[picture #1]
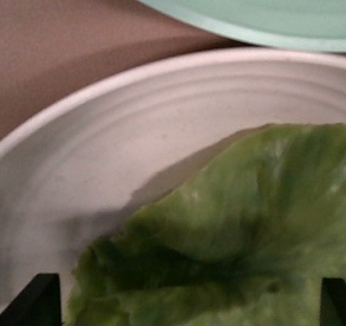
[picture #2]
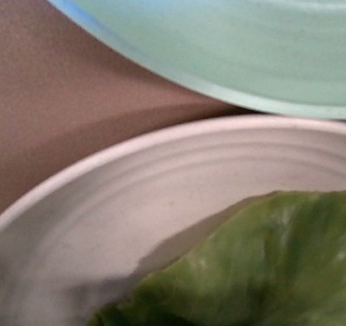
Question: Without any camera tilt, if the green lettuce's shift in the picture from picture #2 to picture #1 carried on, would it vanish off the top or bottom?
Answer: top

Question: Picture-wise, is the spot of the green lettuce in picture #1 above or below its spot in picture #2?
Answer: above

